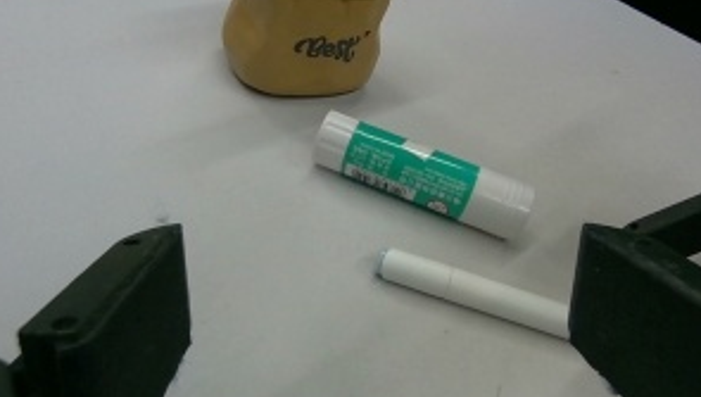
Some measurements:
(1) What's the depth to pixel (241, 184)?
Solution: 22.3cm
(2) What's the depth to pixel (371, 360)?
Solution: 17.6cm
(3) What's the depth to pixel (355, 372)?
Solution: 17.1cm
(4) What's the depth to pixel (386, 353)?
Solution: 17.9cm
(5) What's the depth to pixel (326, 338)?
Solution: 17.8cm
